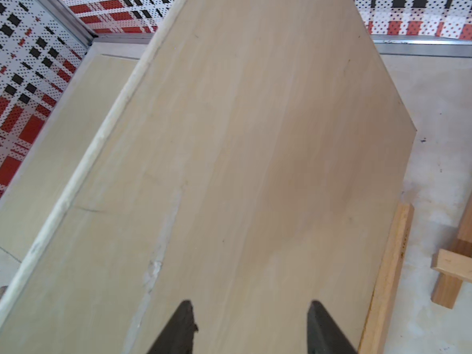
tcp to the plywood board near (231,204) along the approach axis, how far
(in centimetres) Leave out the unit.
6.8
